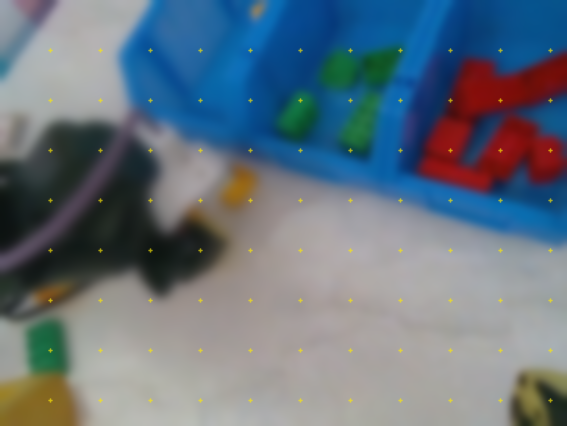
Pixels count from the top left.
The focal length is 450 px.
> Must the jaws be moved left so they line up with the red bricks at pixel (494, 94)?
nope
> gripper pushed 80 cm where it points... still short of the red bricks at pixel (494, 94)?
nope
